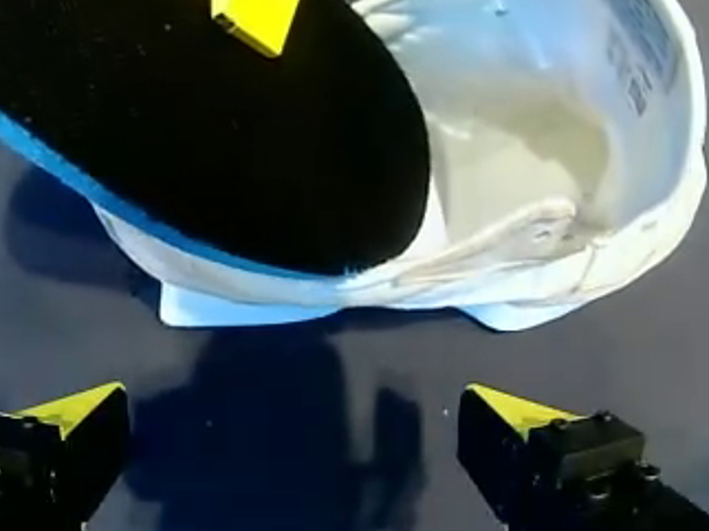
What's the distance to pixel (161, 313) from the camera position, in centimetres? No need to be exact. It's 19 centimetres away.
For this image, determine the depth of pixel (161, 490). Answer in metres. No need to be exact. That's 0.18 metres.
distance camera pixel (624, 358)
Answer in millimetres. Looks like 231 millimetres.
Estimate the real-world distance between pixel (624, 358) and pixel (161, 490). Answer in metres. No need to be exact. My estimate is 0.25 metres.
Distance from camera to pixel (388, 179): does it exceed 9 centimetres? Yep.
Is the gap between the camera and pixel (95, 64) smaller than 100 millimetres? Yep.
